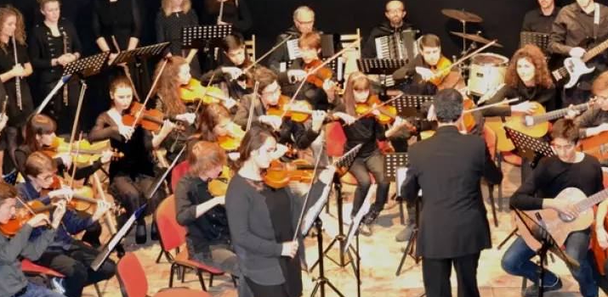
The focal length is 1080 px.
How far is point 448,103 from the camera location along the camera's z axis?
215 inches

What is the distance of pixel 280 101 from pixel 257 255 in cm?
294

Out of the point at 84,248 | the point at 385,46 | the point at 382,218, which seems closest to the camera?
the point at 84,248

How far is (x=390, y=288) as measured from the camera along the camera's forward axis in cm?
704

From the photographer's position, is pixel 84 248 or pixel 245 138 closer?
pixel 245 138

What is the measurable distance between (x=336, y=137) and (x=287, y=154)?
2.13ft

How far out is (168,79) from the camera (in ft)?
27.5

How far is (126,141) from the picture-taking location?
7883 mm

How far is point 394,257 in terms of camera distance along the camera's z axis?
7.55m

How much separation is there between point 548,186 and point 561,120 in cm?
40

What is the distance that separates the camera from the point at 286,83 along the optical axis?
8.80 m

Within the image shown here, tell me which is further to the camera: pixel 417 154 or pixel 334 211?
pixel 334 211

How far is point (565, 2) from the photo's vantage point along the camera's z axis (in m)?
10.7

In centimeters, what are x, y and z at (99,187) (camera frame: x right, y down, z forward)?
(-129, 24, 685)

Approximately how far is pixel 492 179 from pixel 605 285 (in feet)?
3.93

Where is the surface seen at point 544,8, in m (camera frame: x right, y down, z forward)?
(2.18, -1.28, 9.73)

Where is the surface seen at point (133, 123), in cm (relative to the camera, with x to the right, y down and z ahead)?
(-123, -18, 788)

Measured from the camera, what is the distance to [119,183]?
307 inches

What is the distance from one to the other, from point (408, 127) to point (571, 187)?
1.94m

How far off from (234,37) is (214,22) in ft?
4.23

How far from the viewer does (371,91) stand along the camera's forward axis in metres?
7.98

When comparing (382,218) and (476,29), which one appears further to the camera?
(476,29)

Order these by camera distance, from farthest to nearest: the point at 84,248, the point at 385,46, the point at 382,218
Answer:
1. the point at 385,46
2. the point at 382,218
3. the point at 84,248
